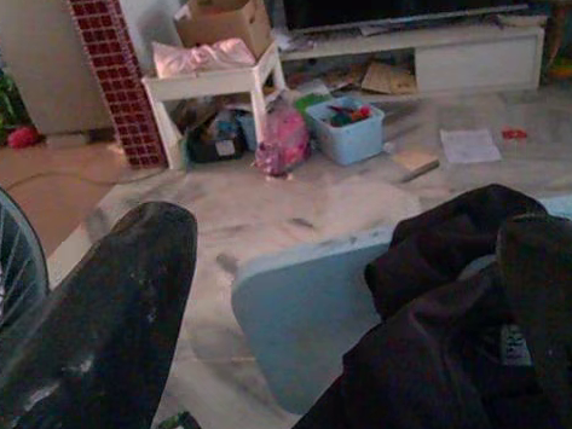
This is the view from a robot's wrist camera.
Of the spot at <486, 382> and the spot at <157, 227>, which has the smaller depth?

the spot at <157, 227>

Work out how far the spot at <445, 376> is from the camera's viewpoint.

~26.2 centimetres

How much is the distance from the spot at <375, 398> to the spot at <445, 376>?

~4.0 centimetres

Say the depth of the spot at <546, 287>.

~8.0 centimetres

Distance from camera: which is greater, the spot at <571, 328> or the spot at <336, 406>?

the spot at <336, 406>

